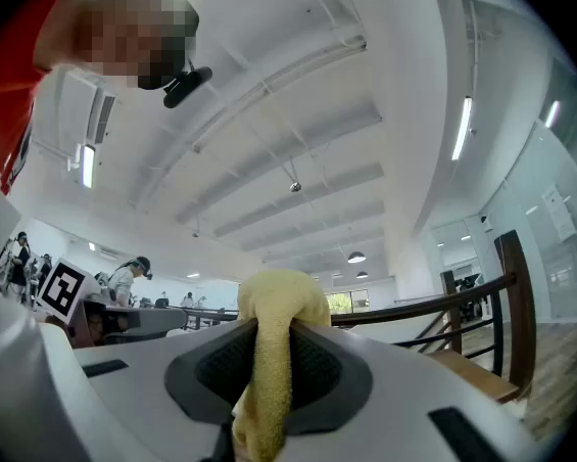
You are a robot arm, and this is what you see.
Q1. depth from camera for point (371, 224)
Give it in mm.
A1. Maybe 5133 mm.

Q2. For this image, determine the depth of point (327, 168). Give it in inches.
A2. 132.1 in.

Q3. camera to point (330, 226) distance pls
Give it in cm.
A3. 514.8 cm, roughly.

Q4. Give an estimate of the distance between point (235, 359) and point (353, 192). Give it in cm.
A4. 442.1 cm

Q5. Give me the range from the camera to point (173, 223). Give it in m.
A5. 4.133 m from the camera.

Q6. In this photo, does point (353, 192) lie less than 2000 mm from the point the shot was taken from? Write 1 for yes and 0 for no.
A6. 0

